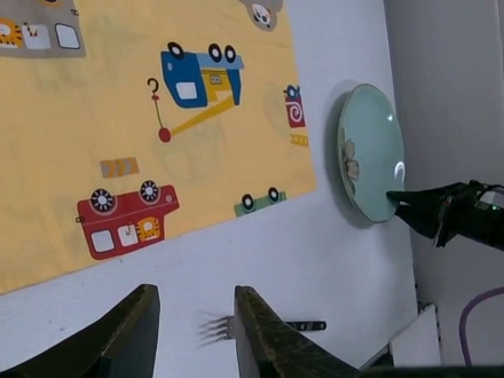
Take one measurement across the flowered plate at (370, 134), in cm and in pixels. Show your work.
Physical span ≈ 20.0 cm
Edge pixels: (366, 84), (375, 222)
Span in the image = √((375 − 366)² + (222 − 84)²) = 138 px
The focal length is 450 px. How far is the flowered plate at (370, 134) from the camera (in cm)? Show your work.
Depth = focal length × physical span / span in the image = 450 × 20.0 / 138 = 65.2 cm
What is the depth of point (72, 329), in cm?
34.2
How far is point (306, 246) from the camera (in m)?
0.558
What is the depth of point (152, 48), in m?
0.395
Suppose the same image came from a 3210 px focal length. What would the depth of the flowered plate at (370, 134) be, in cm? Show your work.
Depth = focal length × physical span / span in the image = 3210 × 20.0 / 138 = 465.2 cm
